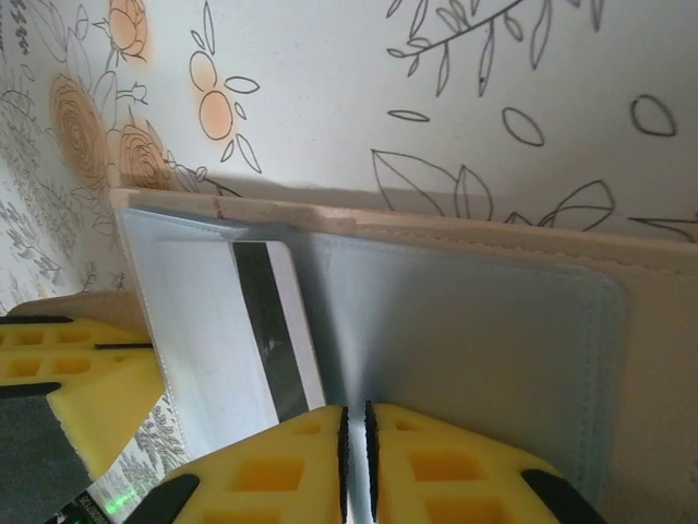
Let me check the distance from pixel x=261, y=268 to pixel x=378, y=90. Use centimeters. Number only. 4.5
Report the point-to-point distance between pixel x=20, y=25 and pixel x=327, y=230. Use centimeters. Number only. 14.7
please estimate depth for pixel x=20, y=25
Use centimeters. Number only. 14.8
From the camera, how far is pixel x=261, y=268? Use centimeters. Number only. 9.4
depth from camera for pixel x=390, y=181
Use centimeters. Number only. 7.8
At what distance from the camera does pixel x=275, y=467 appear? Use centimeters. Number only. 7.2
